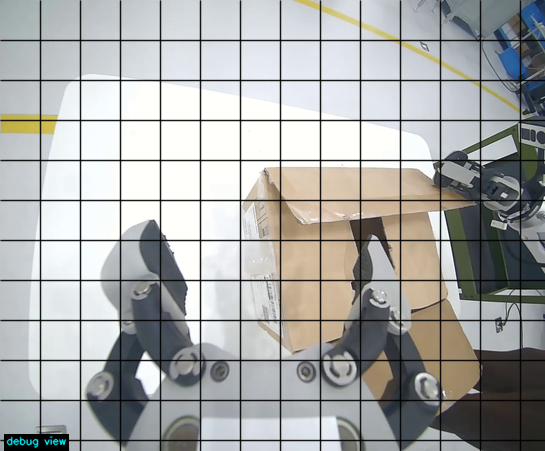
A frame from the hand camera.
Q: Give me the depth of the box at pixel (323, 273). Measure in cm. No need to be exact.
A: about 26 centimetres
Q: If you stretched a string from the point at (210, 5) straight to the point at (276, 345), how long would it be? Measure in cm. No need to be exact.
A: about 206 centimetres
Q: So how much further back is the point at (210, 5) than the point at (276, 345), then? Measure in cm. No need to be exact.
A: about 93 centimetres
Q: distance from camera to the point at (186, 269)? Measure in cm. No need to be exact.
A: about 36 centimetres
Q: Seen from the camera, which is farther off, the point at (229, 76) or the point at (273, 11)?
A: the point at (273, 11)
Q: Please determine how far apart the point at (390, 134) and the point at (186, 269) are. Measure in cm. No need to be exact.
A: about 69 centimetres
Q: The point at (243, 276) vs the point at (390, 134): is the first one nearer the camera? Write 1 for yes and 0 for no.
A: 1
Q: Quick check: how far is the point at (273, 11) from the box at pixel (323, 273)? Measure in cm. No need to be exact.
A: about 216 centimetres
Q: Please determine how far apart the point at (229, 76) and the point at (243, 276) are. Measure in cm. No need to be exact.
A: about 135 centimetres
